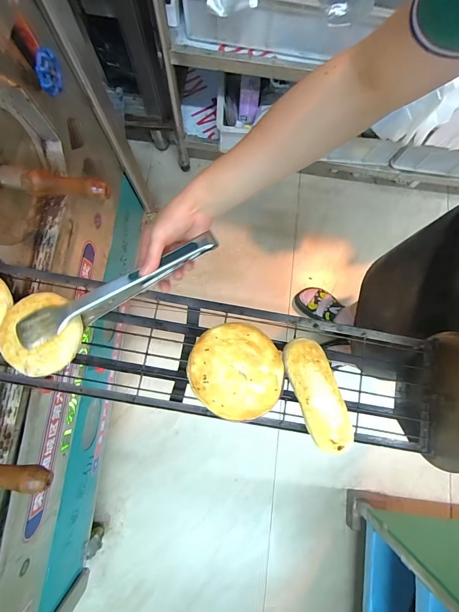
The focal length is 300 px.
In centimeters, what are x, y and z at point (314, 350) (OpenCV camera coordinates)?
(11.7, 6.1, 41.6)

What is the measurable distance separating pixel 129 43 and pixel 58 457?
1.117 m

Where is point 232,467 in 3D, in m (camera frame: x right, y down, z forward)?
(0.012, 0.557, 1.052)

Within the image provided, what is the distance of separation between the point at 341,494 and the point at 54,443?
0.924m

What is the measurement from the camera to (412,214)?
1.159m

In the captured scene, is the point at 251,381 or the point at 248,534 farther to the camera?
the point at 248,534

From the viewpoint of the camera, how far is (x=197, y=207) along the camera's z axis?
1.233 ft

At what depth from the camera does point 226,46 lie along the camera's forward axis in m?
0.704

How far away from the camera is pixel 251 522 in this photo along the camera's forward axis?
100.8cm

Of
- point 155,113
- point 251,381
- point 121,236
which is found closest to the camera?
point 251,381

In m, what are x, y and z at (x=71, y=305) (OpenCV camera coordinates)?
(-0.204, -0.001, 0.392)

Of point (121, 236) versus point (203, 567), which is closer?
point (121, 236)

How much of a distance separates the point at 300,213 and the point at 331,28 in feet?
1.948

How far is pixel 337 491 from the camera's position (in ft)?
3.423

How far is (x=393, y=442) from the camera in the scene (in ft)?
1.444

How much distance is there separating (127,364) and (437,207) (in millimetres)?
1254

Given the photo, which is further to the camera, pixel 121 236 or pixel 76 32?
pixel 121 236

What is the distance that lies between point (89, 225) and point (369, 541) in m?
1.148

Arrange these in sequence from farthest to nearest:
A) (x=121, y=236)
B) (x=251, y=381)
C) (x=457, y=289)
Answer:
(x=121, y=236), (x=457, y=289), (x=251, y=381)

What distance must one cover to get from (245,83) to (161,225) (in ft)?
2.588

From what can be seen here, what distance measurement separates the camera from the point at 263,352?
375mm

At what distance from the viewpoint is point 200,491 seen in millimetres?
1030

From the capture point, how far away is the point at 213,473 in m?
1.044
